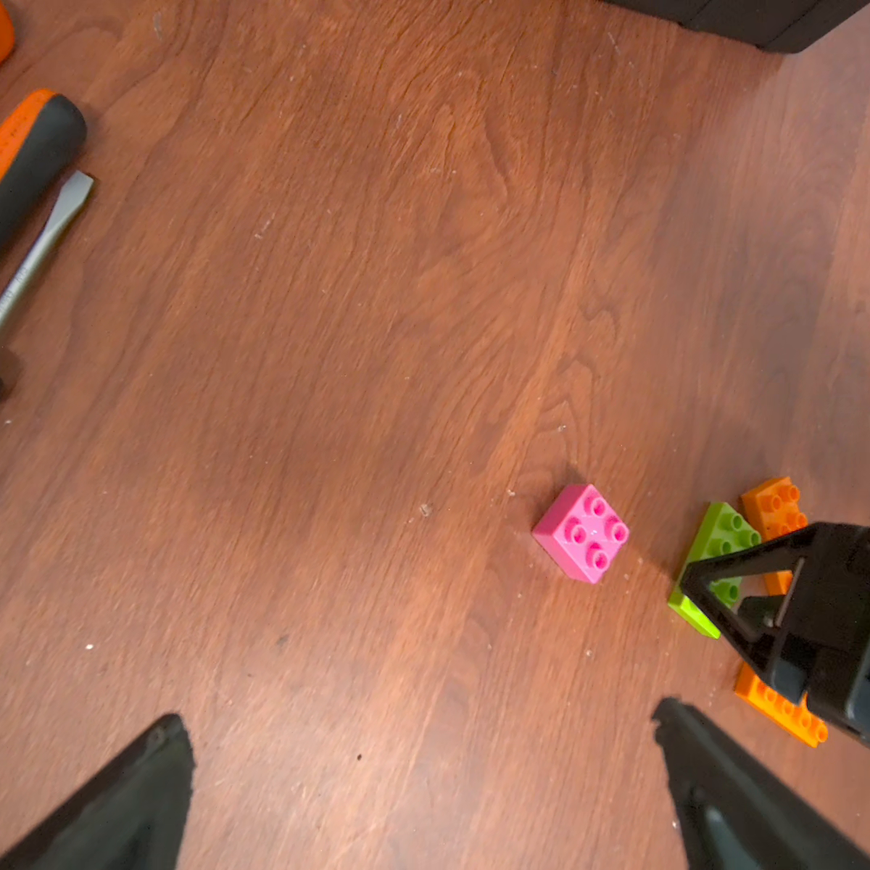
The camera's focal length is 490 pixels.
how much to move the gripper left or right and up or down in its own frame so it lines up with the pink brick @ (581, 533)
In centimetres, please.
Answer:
right: 6.9 cm, then down: 4.7 cm
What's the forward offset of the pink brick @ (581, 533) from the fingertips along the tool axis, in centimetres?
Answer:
approximately 12.2 cm
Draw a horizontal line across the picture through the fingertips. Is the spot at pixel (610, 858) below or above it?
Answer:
below
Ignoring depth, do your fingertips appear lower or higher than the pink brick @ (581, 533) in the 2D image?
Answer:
lower
